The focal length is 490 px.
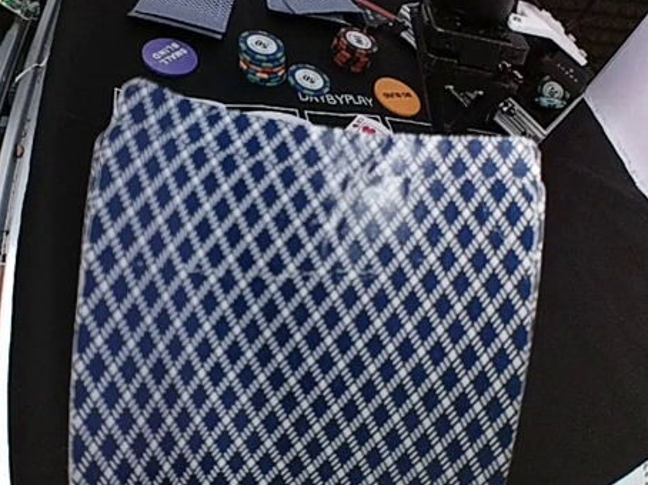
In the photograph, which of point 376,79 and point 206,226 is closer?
point 206,226

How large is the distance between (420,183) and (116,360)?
0.144 ft

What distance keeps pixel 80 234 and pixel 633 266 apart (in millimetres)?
520

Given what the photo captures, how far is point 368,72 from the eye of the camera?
0.449 meters

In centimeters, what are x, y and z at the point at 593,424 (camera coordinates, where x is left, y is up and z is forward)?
(-21.6, -14.6, 33.1)

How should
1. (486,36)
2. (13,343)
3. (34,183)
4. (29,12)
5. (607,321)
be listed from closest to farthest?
(13,343) → (34,183) → (486,36) → (29,12) → (607,321)

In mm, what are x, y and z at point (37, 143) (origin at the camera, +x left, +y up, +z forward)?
(172, 59, 254)

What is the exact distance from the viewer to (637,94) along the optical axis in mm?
576

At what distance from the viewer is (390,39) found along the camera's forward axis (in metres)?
0.498

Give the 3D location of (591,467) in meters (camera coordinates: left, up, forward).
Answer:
(-0.208, -0.174, 0.310)

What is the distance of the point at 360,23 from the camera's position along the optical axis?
0.490 metres

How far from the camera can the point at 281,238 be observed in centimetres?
5.8

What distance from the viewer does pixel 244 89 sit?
0.374 m

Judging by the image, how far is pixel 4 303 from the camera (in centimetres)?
23.8

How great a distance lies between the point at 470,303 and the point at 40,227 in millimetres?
244

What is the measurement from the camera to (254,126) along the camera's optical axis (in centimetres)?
6.0

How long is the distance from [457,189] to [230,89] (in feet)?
1.111

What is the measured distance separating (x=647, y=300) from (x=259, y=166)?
0.528 metres

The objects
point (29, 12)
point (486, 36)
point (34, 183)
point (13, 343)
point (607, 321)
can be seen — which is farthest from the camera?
point (607, 321)

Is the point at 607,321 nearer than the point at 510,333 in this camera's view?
No

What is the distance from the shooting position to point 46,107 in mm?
268

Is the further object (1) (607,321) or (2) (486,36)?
(1) (607,321)

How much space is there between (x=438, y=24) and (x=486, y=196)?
0.823 ft
